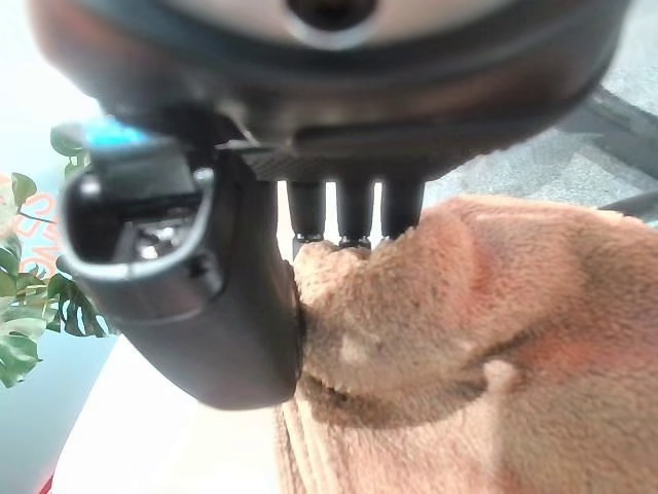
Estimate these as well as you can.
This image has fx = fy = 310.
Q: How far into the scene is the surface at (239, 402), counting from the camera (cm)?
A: 8.9 cm
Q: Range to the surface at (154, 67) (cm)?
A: 4.3 cm
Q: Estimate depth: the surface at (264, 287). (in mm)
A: 74 mm
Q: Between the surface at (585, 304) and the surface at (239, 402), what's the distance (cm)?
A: 10.1 cm
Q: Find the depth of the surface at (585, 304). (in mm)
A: 86 mm
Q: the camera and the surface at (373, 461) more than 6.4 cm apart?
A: yep
